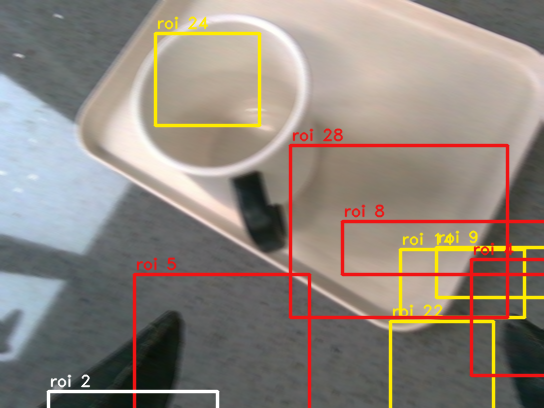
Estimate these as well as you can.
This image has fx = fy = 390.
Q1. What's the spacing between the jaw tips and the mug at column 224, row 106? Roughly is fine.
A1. Measured at the fingertips, my distance to the mug at column 224, row 106 is 9 in.

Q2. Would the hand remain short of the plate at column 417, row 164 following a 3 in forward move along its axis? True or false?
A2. true

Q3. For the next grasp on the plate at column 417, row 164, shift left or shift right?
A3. With respect to the fingers, the plate at column 417, row 164 is located on the right.

